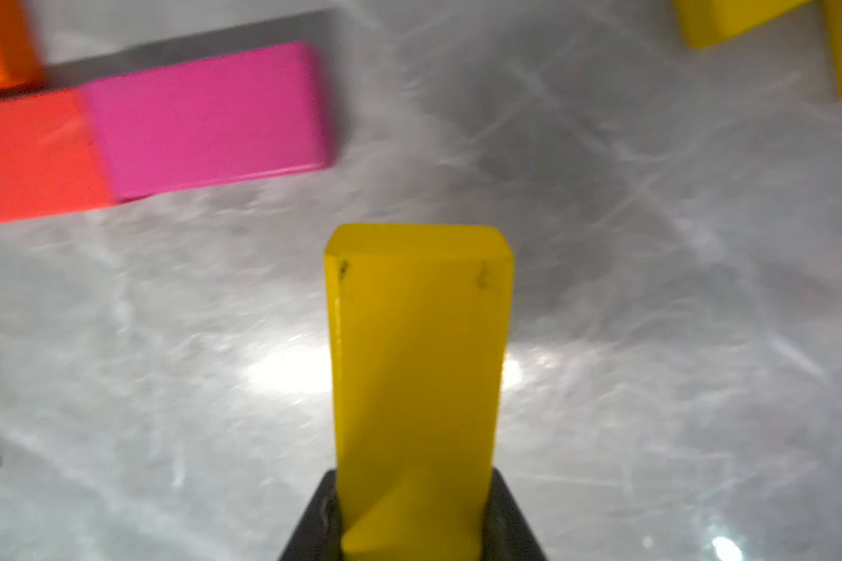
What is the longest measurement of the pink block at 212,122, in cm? About 6.1 cm.
